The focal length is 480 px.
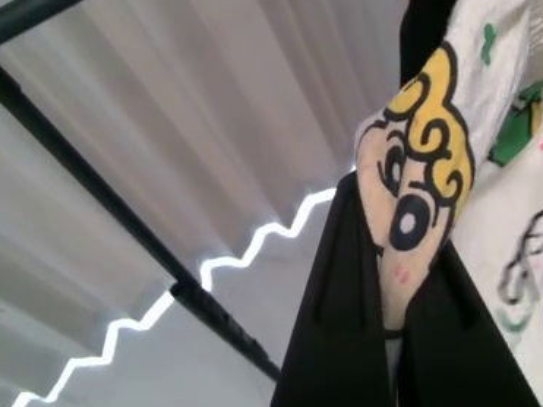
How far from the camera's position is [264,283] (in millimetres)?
1556

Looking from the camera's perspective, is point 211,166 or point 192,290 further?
point 211,166

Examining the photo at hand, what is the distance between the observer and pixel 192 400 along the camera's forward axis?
142.4 centimetres

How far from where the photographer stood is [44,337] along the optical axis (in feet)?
4.806

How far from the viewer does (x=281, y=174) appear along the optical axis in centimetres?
148.3

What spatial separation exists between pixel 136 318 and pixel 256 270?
1.358ft

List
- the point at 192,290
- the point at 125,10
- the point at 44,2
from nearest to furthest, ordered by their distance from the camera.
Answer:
the point at 44,2
the point at 192,290
the point at 125,10

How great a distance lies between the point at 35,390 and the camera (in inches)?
62.09

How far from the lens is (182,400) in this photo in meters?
1.436

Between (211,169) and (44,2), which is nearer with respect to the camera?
(44,2)

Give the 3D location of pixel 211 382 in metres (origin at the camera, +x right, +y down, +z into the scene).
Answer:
(-0.172, 0.525, 1.438)

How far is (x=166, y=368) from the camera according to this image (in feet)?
4.988

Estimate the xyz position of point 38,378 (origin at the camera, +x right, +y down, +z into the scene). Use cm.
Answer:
(-69.6, 52.8, 154.4)

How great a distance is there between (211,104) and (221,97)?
32 mm

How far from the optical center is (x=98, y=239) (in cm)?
135.5

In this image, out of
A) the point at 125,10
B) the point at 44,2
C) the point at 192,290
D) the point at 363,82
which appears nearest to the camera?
the point at 44,2

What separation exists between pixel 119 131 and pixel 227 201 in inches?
16.08

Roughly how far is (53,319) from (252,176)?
697mm

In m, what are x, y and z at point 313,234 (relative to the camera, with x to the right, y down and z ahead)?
(0.143, 0.103, 1.583)

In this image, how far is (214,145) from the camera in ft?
4.321

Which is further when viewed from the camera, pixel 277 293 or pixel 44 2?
pixel 277 293

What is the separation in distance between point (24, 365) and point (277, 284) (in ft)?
2.505

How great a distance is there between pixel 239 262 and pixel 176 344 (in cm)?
32.1
